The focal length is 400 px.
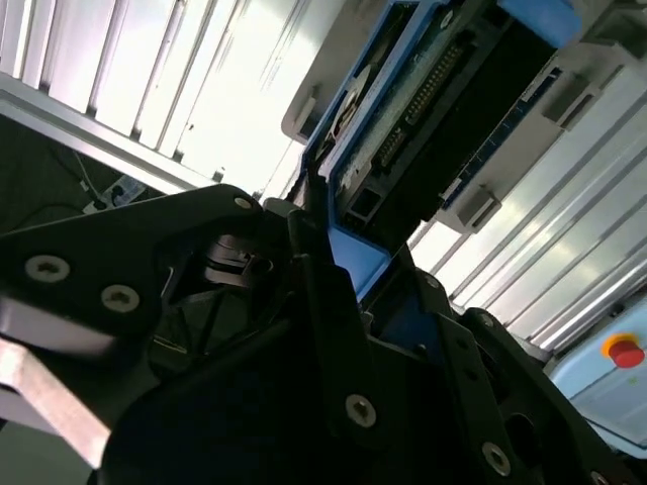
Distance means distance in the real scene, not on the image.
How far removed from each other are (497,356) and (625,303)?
16.94 inches

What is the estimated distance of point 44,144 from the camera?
3.961 feet

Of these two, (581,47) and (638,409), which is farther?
(638,409)

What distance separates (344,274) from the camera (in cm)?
9.5

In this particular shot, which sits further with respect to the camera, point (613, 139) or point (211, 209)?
point (613, 139)

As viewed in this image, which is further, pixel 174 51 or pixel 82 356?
pixel 174 51

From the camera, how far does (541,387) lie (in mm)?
96

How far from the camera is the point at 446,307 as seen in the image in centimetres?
11.4

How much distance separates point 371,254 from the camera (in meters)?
0.118

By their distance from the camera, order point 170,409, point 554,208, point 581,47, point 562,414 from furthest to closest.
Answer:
point 554,208, point 581,47, point 562,414, point 170,409

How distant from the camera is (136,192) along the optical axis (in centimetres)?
126.8

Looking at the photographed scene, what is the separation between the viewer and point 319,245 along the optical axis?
0.107 metres

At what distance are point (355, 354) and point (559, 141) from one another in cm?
36.2

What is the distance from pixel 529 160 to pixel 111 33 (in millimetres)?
365

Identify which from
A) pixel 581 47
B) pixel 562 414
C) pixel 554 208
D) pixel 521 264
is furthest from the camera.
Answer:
pixel 521 264

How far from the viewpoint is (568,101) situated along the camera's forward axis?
30.9 centimetres

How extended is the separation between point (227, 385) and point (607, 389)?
1.833 ft

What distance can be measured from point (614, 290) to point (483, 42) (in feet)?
1.479

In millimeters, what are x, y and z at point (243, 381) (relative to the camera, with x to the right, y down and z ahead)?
(-13, 24, 67)

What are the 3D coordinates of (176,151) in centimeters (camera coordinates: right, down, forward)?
(-13.2, -8.2, 36.5)

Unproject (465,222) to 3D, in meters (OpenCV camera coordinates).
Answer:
(0.131, -0.016, 0.364)

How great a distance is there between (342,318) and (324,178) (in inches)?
3.02

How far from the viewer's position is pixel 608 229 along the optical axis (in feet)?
1.295
